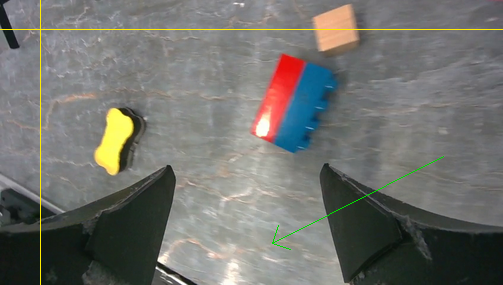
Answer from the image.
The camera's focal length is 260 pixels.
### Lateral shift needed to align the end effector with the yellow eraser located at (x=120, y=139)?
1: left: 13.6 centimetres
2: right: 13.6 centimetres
1

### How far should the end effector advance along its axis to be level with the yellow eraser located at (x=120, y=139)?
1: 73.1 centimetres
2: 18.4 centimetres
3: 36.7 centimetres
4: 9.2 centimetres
4

